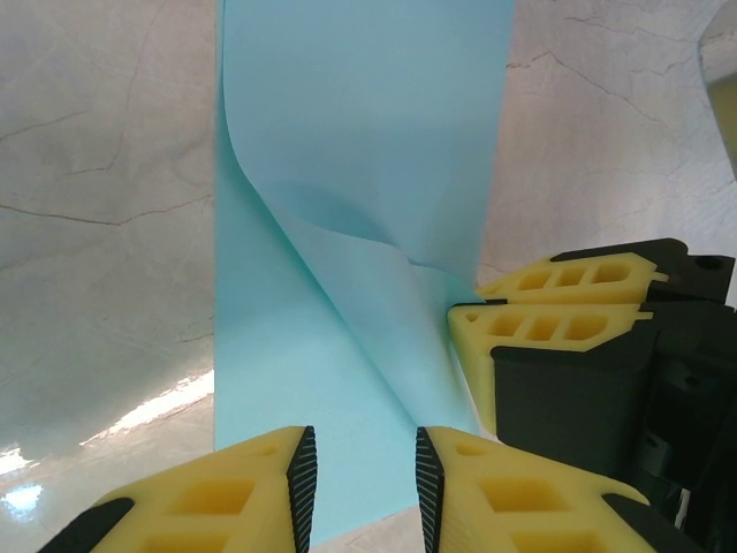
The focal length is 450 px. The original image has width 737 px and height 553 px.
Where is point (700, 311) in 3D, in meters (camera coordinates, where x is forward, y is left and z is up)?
(0.100, -0.076, -0.008)

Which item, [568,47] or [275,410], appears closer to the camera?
[275,410]

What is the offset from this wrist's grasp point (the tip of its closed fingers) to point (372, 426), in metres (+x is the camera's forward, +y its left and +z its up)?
(0.059, -0.003, -0.015)

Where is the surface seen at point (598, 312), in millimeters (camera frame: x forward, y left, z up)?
(117, -62, -9)

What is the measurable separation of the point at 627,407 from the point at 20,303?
0.437 feet

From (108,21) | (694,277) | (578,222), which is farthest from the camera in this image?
(578,222)

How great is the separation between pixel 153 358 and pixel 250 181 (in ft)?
0.162

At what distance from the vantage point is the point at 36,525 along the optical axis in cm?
10.1

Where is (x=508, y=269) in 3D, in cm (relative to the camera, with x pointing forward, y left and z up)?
(17.6, -5.7, 0.4)

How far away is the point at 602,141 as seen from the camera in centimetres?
19.6

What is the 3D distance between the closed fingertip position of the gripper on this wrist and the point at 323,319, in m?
0.048

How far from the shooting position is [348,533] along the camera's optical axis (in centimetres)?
15.5

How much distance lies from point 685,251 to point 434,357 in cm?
7.8

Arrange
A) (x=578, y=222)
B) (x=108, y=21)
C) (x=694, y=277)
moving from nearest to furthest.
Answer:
(x=108, y=21) < (x=694, y=277) < (x=578, y=222)

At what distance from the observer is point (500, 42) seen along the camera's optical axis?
152mm

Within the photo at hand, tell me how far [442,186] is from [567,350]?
0.066m

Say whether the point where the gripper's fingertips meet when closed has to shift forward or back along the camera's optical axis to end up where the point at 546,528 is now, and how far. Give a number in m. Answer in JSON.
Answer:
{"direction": "back", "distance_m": 0.036}

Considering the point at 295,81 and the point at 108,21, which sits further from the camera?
the point at 295,81

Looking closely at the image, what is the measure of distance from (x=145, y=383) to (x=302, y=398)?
44mm

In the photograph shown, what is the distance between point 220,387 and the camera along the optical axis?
12.0 cm

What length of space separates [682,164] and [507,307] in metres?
0.175

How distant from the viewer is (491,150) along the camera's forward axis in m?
0.159

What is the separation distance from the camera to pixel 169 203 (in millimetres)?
105

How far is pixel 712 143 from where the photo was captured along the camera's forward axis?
0.838ft

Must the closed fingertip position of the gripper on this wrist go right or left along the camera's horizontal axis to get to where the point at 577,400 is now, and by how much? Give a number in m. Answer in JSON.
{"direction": "right", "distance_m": 0.052}

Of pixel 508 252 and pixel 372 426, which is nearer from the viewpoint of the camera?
pixel 372 426

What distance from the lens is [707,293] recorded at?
0.109 metres
